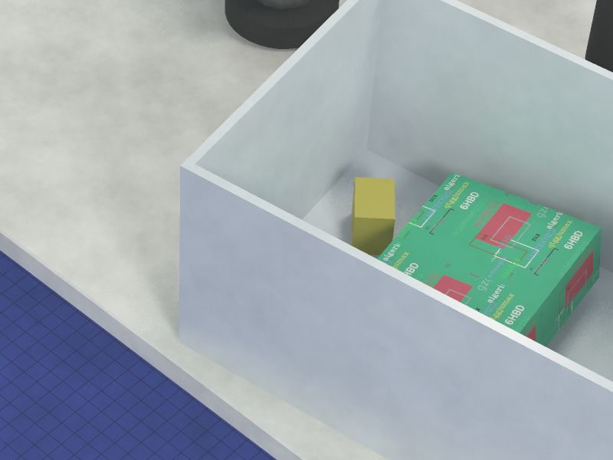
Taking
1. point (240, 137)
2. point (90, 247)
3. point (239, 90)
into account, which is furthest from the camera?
point (239, 90)

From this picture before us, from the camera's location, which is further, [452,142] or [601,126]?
[452,142]

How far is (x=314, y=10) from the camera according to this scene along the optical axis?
6.585ft

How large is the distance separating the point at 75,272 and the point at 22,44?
303mm

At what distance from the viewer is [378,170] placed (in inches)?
75.14

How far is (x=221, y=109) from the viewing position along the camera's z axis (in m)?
1.957

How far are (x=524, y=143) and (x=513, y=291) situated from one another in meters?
0.154

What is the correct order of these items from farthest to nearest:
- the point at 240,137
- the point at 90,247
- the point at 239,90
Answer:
the point at 239,90 > the point at 90,247 > the point at 240,137

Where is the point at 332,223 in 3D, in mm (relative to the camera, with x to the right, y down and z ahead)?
(23, -6, 1860)

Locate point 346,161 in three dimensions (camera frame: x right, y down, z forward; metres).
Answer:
(0.037, -0.064, 1.894)

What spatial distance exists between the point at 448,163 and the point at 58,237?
1.189 ft

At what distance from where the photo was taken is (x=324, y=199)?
1880 millimetres

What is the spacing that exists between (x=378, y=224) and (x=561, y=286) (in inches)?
7.06

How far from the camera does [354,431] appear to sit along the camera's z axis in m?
1.692

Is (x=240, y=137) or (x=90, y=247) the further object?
(x=90, y=247)

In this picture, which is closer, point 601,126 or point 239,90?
point 601,126

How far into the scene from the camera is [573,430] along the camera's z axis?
4.996 feet

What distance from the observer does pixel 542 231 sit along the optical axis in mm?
1765

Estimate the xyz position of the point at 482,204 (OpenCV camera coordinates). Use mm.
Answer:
(155, -23, 1795)

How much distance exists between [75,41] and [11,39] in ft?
0.205

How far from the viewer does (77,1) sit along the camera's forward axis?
2.050 metres

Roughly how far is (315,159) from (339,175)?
0.248 ft

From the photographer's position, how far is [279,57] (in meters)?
2.011
